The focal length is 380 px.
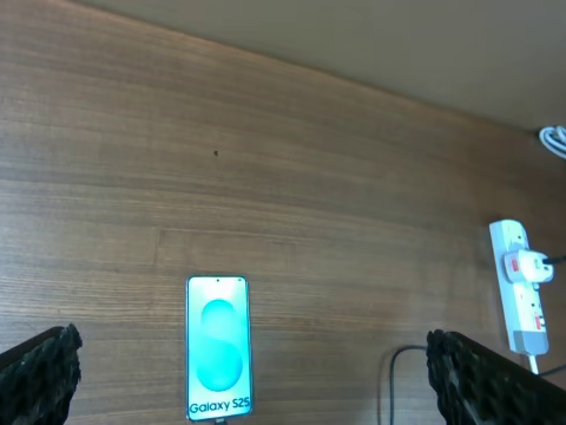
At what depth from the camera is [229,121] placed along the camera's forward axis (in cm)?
50.4

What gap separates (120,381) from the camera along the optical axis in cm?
36.1

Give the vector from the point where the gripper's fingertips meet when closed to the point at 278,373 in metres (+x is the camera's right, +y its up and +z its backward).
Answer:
(0.002, -0.147, -0.334)

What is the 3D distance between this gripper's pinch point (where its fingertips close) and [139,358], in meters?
0.33

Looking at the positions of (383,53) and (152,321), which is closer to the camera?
(152,321)

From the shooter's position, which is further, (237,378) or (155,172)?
(155,172)

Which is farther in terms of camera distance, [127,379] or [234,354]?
[234,354]

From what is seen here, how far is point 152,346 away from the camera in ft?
1.25

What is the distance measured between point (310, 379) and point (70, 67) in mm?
461

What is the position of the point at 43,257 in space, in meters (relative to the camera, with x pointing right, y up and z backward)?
(-0.239, -0.045, -0.364)

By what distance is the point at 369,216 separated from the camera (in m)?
0.55

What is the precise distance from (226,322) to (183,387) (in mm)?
78

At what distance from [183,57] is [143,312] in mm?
332

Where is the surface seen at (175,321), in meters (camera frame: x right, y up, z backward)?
(-0.115, -0.116, -0.399)

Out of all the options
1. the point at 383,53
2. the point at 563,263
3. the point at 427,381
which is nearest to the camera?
the point at 427,381

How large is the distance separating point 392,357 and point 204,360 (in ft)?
0.81

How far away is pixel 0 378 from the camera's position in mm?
67

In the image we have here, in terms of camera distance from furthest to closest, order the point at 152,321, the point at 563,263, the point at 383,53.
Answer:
the point at 563,263 > the point at 383,53 > the point at 152,321

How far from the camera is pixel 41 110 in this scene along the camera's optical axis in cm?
40.7

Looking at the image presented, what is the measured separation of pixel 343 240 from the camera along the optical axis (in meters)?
0.52

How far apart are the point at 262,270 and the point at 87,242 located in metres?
0.20

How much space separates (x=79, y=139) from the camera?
0.41 metres

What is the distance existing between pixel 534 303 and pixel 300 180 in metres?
0.41

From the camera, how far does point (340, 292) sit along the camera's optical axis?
0.49m

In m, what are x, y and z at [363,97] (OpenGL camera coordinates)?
(0.129, 0.185, -0.623)

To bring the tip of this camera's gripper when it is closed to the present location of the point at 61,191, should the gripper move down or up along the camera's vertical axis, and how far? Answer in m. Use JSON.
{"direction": "up", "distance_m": 0.056}

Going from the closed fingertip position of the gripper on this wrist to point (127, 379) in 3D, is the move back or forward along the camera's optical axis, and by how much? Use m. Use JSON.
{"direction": "forward", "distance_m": 0.269}
